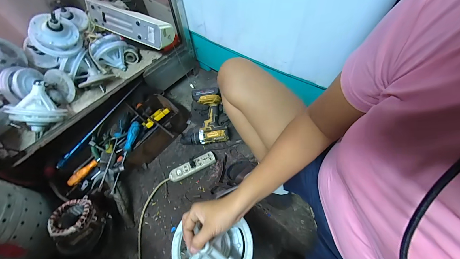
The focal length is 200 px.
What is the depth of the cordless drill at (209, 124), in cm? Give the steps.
Opposite edges: (204, 88), (204, 144)
Physical span ≈ 23.2 cm
Span in the image = 144 - 88 = 56 px
Distance = focal length * physical span / span in the image = 200 * 23.2 / 56 = 82.9 cm
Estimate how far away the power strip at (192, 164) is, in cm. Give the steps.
Opposite edges: (168, 179), (215, 155)
Physical span ≈ 19.8 cm
Span in the image = sqrt((215 - 168)^2 + (179 - 155)^2) = 53 px
Distance = focal length * physical span / span in the image = 200 * 19.8 / 53 = 74.7 cm
